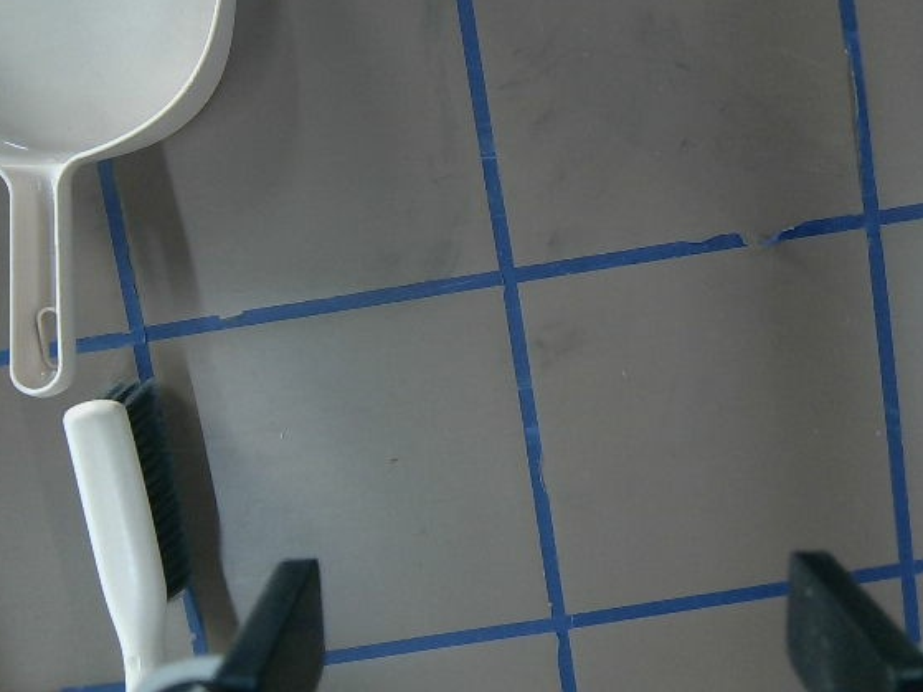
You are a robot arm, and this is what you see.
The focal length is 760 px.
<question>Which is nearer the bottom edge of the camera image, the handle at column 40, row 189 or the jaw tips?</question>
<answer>the jaw tips</answer>
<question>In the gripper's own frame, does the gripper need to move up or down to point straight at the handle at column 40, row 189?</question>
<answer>up</answer>
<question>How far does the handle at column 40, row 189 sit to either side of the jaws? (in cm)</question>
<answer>27.5 centimeters left</answer>
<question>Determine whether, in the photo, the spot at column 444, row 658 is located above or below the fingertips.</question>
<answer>below</answer>
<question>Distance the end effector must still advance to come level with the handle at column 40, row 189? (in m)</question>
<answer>0.290 meters</answer>
